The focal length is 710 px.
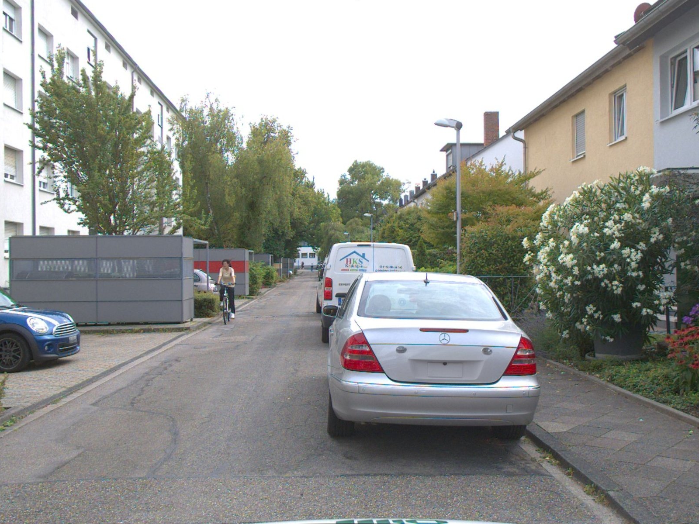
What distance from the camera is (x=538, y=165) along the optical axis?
76.0ft

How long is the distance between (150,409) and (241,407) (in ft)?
3.34

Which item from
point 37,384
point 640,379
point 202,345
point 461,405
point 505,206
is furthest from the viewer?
point 505,206

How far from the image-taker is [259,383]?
30.4 feet

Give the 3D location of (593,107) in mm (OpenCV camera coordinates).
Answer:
(6382, -3870, 18426)

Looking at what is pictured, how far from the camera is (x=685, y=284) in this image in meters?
9.38

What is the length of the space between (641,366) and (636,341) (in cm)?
134

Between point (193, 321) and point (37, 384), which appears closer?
point (37, 384)

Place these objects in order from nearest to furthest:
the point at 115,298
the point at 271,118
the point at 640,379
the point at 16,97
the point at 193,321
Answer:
the point at 640,379 → the point at 115,298 → the point at 193,321 → the point at 16,97 → the point at 271,118

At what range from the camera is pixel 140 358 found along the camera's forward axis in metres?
12.6

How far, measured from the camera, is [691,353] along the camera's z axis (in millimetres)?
7223

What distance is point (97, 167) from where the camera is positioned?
72.9 ft

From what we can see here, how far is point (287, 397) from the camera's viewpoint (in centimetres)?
830

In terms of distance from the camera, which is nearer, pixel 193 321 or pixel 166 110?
pixel 193 321

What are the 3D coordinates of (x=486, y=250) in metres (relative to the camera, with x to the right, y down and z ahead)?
(2.93, -0.23, 15.10)

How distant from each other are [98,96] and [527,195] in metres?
13.4

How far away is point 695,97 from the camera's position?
48.1ft

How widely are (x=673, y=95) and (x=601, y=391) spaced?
29.4 ft

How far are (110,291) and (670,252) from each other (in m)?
14.2

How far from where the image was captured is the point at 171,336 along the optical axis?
16514mm

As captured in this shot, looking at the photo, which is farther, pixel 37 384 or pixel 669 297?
pixel 37 384

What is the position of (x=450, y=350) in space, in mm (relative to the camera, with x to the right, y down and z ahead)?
(789, 656, 5491)

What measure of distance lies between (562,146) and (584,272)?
12.6m
